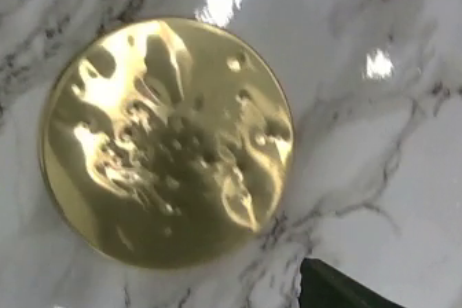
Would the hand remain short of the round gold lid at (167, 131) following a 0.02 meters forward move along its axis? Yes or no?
Yes
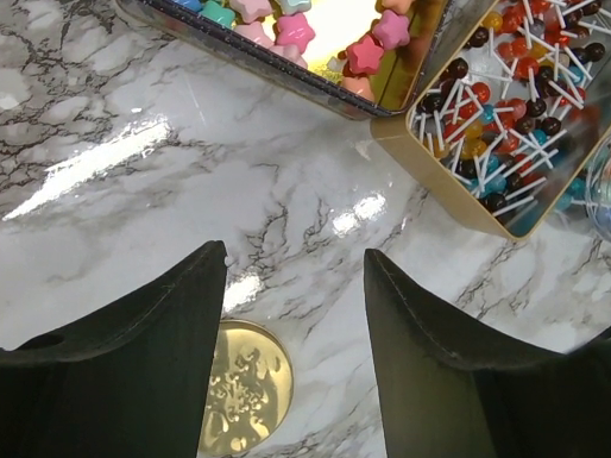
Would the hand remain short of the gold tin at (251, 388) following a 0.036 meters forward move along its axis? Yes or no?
No
